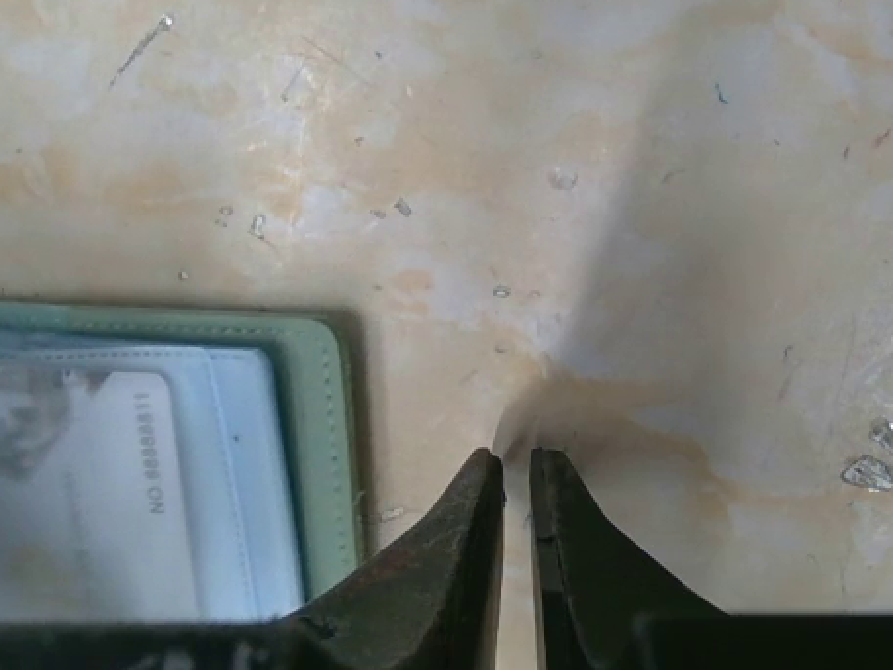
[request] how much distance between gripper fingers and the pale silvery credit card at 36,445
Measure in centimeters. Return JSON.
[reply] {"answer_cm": 9.2}
